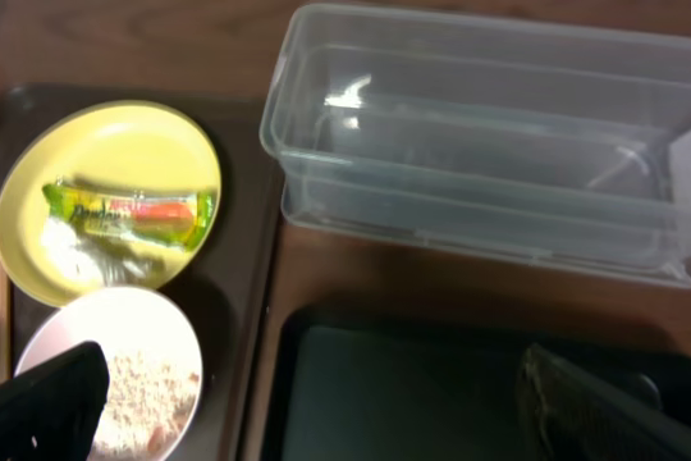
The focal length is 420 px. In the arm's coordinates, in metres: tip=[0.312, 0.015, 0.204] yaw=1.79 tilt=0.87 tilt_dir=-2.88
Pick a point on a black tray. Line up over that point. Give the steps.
Black tray: at (393, 386)
Spot straight below the gripper: (324, 408)
Gap right in the picture ≈ 0.048 m
Gap up in the picture ≈ 0.015 m
Picture right, in the arm's axes = (cos(yaw), sin(yaw)) = (cos(1.79), sin(1.79)) = (-0.217, 0.976)
Picture up, in the arm's axes = (-sin(yaw), cos(yaw)) = (-0.976, -0.217)
Move = gap right * picture right + gap up * picture up = 0.048 * (-0.217, 0.976) + 0.015 * (-0.976, -0.217) = (-0.025, 0.044) m
New position = tip + move = (0.312, 0.015) + (-0.025, 0.044) = (0.287, 0.059) m
Length of the move = sqrt((-0.025)^2 + 0.044^2) = 0.051 m
Lined up before moving (within 0.02 m)? 0.051 >= 0.02, so no
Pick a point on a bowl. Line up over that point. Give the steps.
Bowl: at (126, 318)
Spot straight below the gripper: (324, 408)
Gap right in the picture ≈ -0.137 m
Gap up in the picture ≈ 0.057 m
Picture right, in the arm's axes = (cos(yaw), sin(yaw)) = (cos(1.79), sin(1.79)) = (-0.217, 0.976)
Picture up, in the arm's axes = (-sin(yaw), cos(yaw)) = (-0.976, -0.217)
Move = gap right * picture right + gap up * picture up = -0.137 * (-0.217, 0.976) + 0.057 * (-0.976, -0.217) = (-0.026, -0.146) m
New position = tip + move = (0.312, 0.015) + (-0.026, -0.146) = (0.286, -0.131) m
Length of the move = sqrt((-0.026)^2 + (-0.146)^2) = 0.148 m
Lined up before moving (within 0.02 m)? 0.148 >= 0.02, so no
